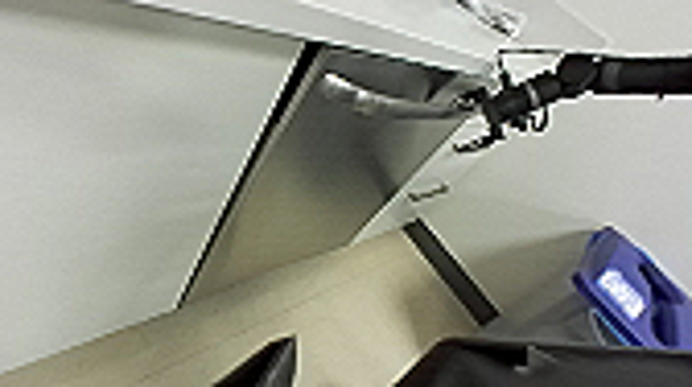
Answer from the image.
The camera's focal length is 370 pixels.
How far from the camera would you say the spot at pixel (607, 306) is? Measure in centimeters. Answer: 80.8 centimeters
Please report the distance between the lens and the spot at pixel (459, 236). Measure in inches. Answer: 62.7 inches
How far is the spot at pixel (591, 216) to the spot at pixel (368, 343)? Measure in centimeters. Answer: 86.2 centimeters
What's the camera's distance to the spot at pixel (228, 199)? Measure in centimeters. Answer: 65.9 centimeters
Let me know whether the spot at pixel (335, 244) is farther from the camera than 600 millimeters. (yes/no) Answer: yes
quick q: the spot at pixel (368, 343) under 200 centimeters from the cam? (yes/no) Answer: yes
